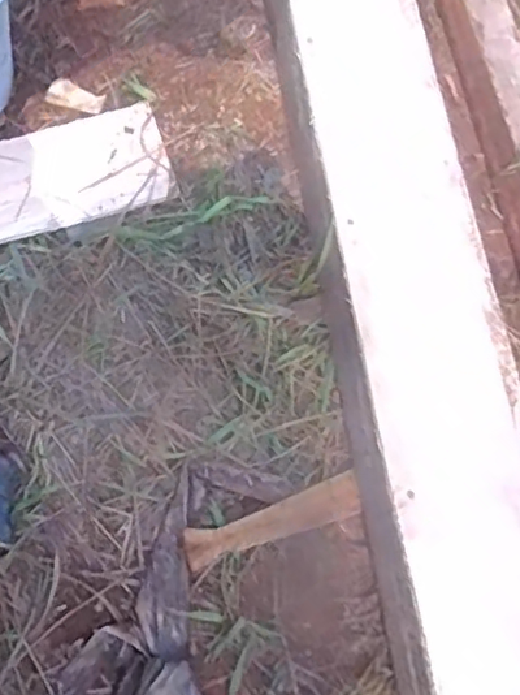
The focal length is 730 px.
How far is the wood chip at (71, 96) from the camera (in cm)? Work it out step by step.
Edges: (47, 89), (104, 103)
Real span ≈ 5.6 cm
Span in the image = √((104 − 47)² + (103 − 89)²) = 59 px
Distance from the camera = focal length × real span / span in the image = 730 × 5.6 / 59 = 69.3 cm
